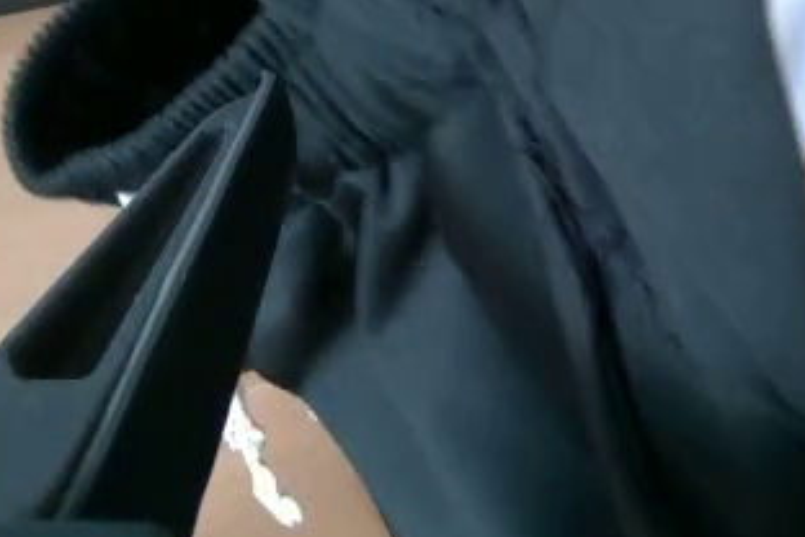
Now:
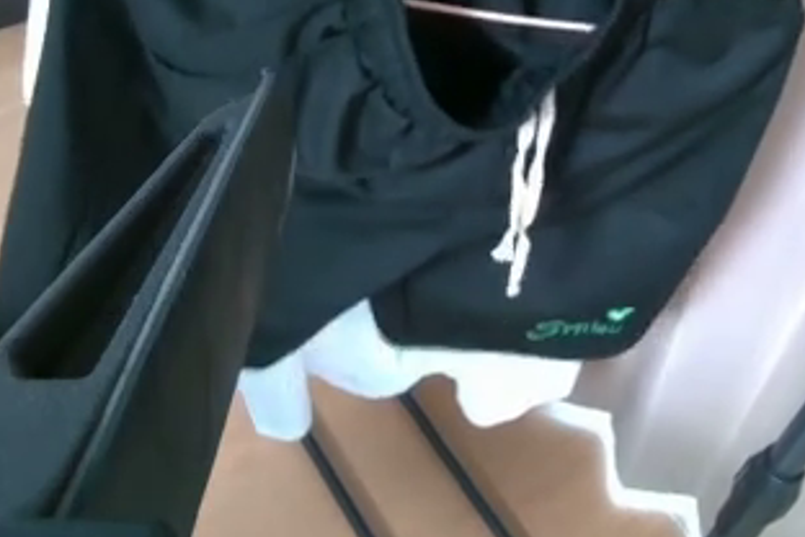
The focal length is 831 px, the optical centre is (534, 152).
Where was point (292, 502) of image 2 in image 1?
[328, 495]
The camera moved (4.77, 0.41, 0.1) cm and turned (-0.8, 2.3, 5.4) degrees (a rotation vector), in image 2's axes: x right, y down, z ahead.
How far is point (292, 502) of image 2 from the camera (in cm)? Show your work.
Match in image 1: (328, 495)
Lens distortion: small
Corrected for the turn = (328, 495) rotated by (0.8, -2.3, -5.4) degrees = (327, 504)
Shift in x = 327 − 292 = 35 px
Pixels from centre = 327 − 534 = -207 px
Depth = (focal length × move right − pixels from centre × move ahead) ÷ shift = (831 × 4.77 − (-207) × 0.1) ÷ 35 = (3963.87 − (-20.7)) ÷ 35 = 3984.57 ÷ 35 = 113.8 cm
